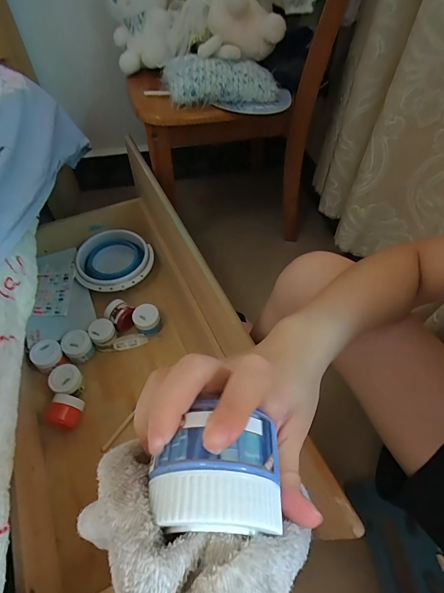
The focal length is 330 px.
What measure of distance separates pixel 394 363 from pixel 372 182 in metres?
0.445

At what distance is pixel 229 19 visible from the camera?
23.91 inches

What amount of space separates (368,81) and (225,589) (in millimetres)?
810

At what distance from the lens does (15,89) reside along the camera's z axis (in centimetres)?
63.0

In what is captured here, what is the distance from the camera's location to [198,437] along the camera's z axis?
0.149m

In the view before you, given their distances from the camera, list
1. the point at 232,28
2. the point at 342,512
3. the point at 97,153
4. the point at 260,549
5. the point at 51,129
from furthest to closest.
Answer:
the point at 97,153
the point at 51,129
the point at 232,28
the point at 342,512
the point at 260,549

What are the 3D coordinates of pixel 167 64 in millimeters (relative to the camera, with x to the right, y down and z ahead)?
(-109, -463, 662)

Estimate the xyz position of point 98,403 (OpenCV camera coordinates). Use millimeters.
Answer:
(-262, 229, 705)

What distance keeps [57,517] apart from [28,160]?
0.633 metres

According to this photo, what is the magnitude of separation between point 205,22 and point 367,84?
34.3cm

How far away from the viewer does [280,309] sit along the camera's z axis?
455mm

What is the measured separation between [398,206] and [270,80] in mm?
359

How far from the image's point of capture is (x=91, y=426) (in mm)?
679

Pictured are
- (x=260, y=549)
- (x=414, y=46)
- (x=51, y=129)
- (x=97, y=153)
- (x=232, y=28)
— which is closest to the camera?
(x=260, y=549)

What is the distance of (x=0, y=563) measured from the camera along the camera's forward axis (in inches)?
13.36

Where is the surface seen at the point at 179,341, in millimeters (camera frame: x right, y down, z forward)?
(-103, 109, 801)

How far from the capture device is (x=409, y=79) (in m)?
0.535

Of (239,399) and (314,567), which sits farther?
(314,567)

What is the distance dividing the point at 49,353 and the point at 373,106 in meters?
0.873

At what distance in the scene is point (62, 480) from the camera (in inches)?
24.84

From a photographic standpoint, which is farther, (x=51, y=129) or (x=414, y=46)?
(x=51, y=129)

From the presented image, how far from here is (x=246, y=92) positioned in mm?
639

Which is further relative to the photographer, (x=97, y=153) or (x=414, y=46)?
(x=97, y=153)
